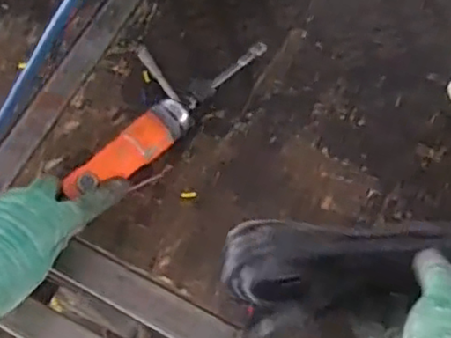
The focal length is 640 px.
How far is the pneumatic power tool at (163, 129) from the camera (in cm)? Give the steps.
Edge pixels: (71, 199), (260, 41)
Actual size across the line of sight ~ 25.0 cm
Size in the image = sqrt((260 - 71)**2 + (199 - 41)**2) = 246 px
Depth = focal length * actual size / size in the image = 640 * 25.0 / 246 = 65.0 cm
